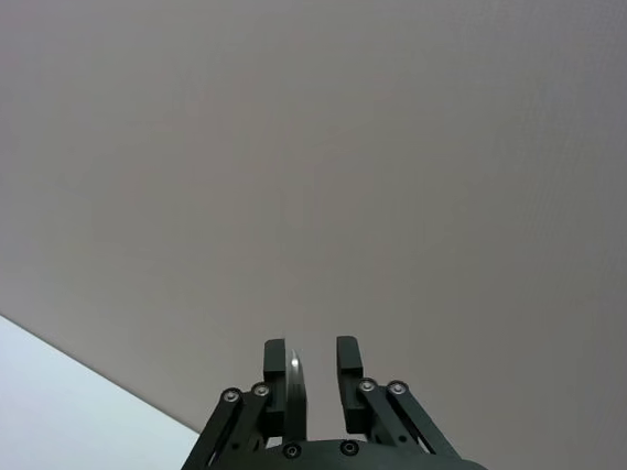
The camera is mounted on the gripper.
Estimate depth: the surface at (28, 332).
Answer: About 0.437 m from the camera.
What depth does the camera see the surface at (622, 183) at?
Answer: It's roughly 0.215 m from the lens.
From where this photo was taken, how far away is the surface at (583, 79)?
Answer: I'd estimate 0.215 m.
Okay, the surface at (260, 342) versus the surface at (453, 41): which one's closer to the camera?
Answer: It looks like the surface at (453, 41) is nearer.
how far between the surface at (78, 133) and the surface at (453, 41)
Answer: roughly 0.317 m
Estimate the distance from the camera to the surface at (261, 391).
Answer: Looks like 0.141 m.
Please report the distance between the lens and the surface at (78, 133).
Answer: Maybe 0.375 m.
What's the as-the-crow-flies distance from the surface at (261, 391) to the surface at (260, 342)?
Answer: ~0.191 m
